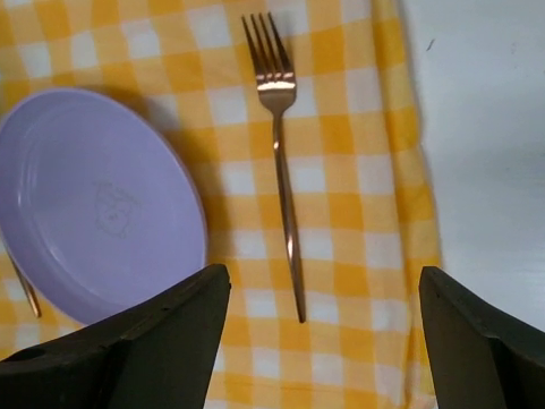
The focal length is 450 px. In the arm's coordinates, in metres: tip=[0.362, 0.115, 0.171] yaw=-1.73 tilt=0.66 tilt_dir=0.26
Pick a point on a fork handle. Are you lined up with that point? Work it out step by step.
Fork handle: at (280, 160)
Where the gripper would land, going straight down: (400, 189)
Error right in the image ~ -0.083 m
Error up in the image ~ 0.014 m
Image right, in the arm's axes = (cos(yaw), sin(yaw)) = (cos(-1.73), sin(-1.73)) = (-0.159, -0.987)
Image up, in the arm's axes = (-sin(yaw), cos(yaw)) = (0.987, -0.159)
Move = error right * image right + error up * image up = -0.083 * (-0.159, -0.987) + 0.014 * (0.987, -0.159) = (0.027, 0.080) m
Target = tip + move = (0.362, 0.115) + (0.027, 0.080) = (0.389, 0.195) m
Distance to move = sqrt(0.027**2 + 0.080**2) = 0.084 m
Lined up (within 0.02 m)? 0.084 >= 0.02, so no
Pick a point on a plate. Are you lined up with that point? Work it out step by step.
Plate: at (96, 204)
Where the gripper would land, going straight down: (400, 189)
Error right in the image ~ -0.247 m
Error up in the image ~ -0.030 m
Image right, in the arm's axes = (cos(yaw), sin(yaw)) = (cos(-1.73), sin(-1.73)) = (-0.159, -0.987)
Image up, in the arm's axes = (-sin(yaw), cos(yaw)) = (0.987, -0.159)
Move = error right * image right + error up * image up = -0.247 * (-0.159, -0.987) + (-0.030) * (0.987, -0.159) = (0.010, 0.249) m
Target = tip + move = (0.362, 0.115) + (0.010, 0.249) = (0.372, 0.364) m
Distance to move = sqrt(0.010**2 + 0.249**2) = 0.249 m
Lined up (within 0.02 m)? 0.249 >= 0.02, so no
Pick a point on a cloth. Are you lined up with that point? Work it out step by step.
Cloth: at (137, 26)
Where the gripper would land, going straight down: (400, 189)
Error right in the image ~ -0.184 m
Error up in the image ~ 0.102 m
Image right, in the arm's axes = (cos(yaw), sin(yaw)) = (cos(-1.73), sin(-1.73)) = (-0.159, -0.987)
Image up, in the arm's axes = (-sin(yaw), cos(yaw)) = (0.987, -0.159)
Move = error right * image right + error up * image up = -0.184 * (-0.159, -0.987) + 0.102 * (0.987, -0.159) = (0.130, 0.165) m
Target = tip + move = (0.362, 0.115) + (0.130, 0.165) = (0.492, 0.280) m
Distance to move = sqrt(0.130**2 + 0.165**2) = 0.210 m
Lined up (within 0.02 m)? 0.210 >= 0.02, so no
